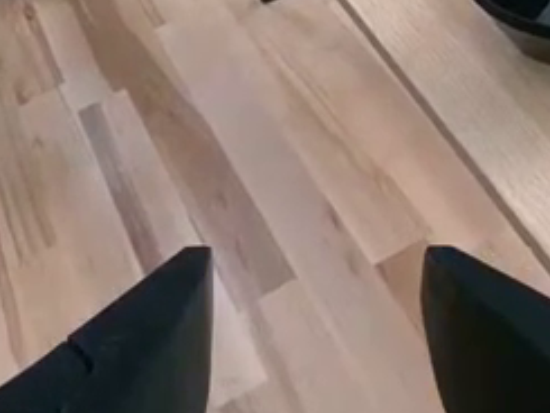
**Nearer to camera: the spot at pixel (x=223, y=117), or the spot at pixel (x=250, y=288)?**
the spot at pixel (x=250, y=288)

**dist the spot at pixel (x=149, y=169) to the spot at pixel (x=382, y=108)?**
178 mm

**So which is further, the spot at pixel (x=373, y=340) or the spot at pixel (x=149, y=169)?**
the spot at pixel (x=149, y=169)

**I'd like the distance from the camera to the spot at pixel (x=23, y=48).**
650 mm

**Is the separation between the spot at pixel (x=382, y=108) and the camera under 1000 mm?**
yep

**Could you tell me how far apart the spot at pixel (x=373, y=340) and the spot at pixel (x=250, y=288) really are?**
86 mm

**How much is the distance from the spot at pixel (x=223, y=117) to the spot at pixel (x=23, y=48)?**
228 mm

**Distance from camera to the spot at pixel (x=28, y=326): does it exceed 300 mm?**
yep

